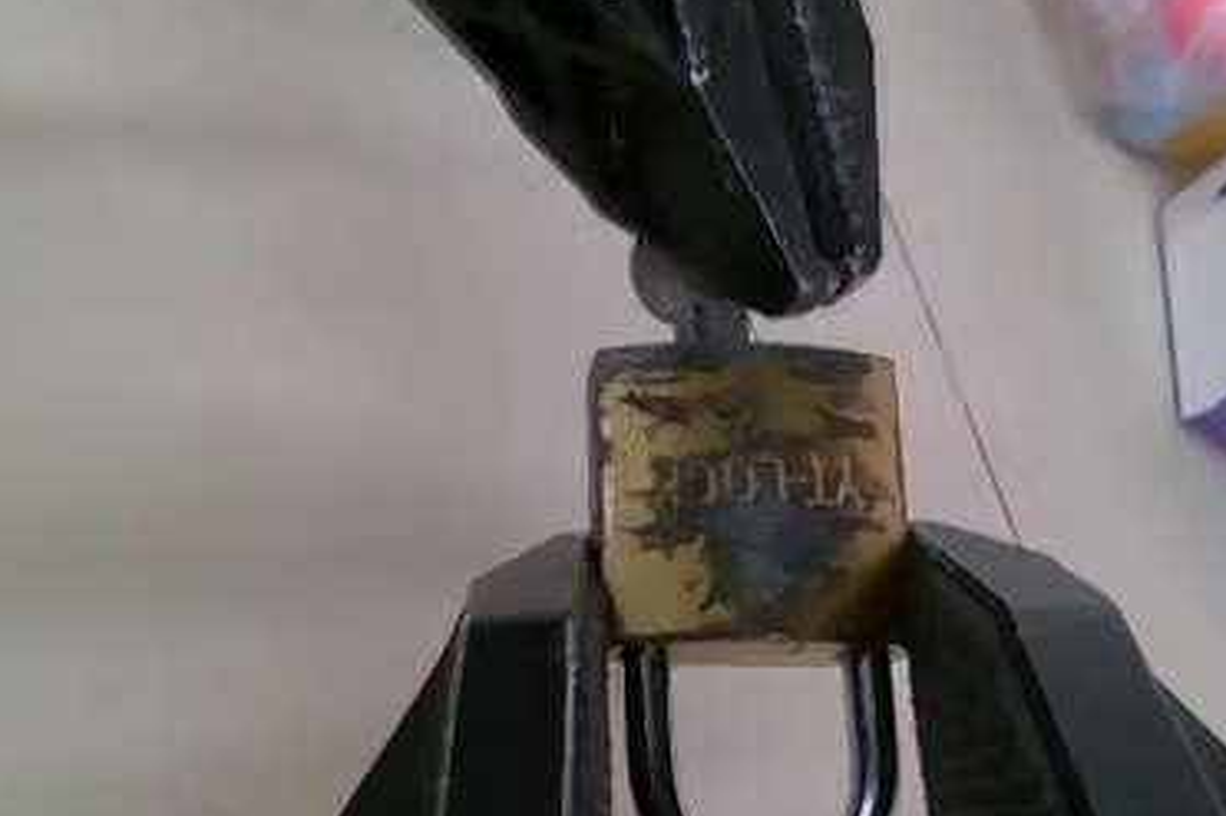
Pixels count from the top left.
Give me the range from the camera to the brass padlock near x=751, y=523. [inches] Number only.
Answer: 3.9
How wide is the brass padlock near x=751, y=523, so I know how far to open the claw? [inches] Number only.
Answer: 0.9
